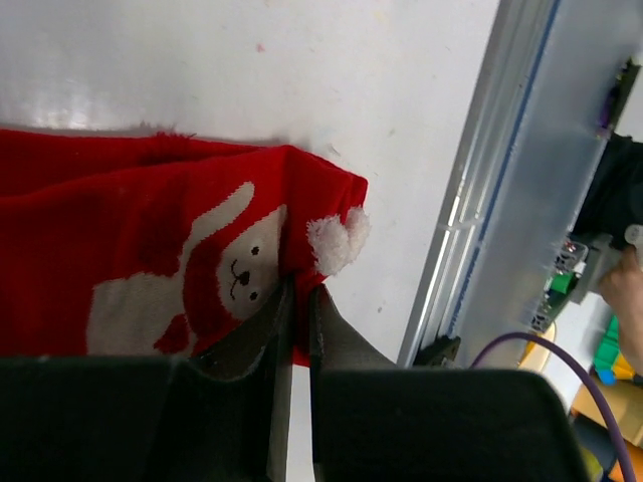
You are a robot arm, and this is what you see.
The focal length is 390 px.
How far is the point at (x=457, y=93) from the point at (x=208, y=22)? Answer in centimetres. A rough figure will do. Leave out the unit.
15
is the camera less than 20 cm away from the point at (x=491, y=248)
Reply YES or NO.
NO.
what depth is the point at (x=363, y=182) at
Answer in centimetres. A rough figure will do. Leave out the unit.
14
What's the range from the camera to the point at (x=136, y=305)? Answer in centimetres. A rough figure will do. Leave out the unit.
10
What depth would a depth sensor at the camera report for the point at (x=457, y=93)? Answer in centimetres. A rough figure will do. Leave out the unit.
21
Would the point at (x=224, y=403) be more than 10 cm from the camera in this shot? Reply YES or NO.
NO.
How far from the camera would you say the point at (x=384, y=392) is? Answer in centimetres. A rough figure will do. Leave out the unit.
3
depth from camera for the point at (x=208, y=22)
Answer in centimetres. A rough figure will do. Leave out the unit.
10
